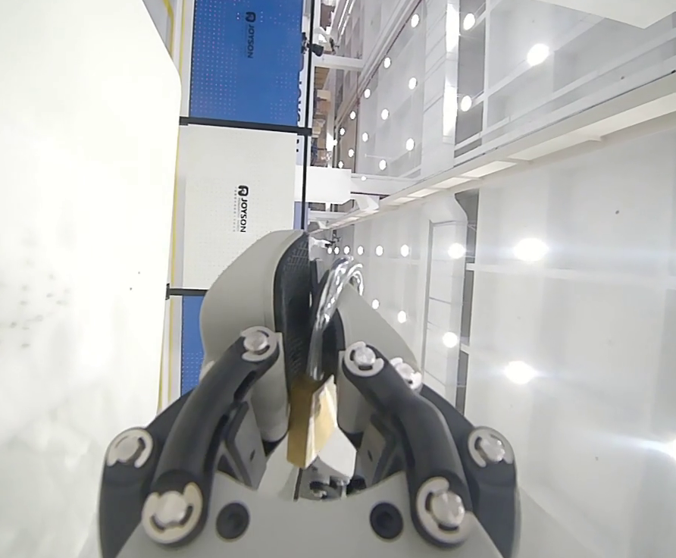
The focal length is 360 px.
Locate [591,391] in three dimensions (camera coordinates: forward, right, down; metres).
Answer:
(7.065, 4.888, 2.173)

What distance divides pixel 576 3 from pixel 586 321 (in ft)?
18.788

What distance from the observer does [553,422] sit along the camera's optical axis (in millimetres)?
7754

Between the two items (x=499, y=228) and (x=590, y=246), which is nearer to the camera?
(x=590, y=246)

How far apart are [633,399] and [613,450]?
42.27 inches

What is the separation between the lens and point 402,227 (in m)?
11.247

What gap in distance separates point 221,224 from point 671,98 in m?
6.332

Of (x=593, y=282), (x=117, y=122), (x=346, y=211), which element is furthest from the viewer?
(x=346, y=211)

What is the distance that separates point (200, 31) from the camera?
9.337ft

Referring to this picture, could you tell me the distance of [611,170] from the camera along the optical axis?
6.705m

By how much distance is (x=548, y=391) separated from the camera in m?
7.863

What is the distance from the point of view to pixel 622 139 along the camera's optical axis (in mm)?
6337

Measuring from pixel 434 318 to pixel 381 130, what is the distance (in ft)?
19.550

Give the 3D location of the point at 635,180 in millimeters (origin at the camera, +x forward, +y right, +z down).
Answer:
(6349, 5257, -1739)

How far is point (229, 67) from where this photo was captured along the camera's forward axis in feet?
9.569

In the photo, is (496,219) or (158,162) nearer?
(158,162)

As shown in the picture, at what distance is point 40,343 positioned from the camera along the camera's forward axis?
0.806ft

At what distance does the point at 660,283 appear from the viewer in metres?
6.066

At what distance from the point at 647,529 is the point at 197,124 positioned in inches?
362.99

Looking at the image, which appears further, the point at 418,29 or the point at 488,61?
the point at 418,29

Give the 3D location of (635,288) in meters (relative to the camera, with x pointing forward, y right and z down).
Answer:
(6.410, 5.241, 0.172)

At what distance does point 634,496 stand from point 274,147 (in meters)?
8.331

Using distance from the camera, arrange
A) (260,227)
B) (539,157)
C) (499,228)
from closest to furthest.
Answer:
(260,227)
(539,157)
(499,228)
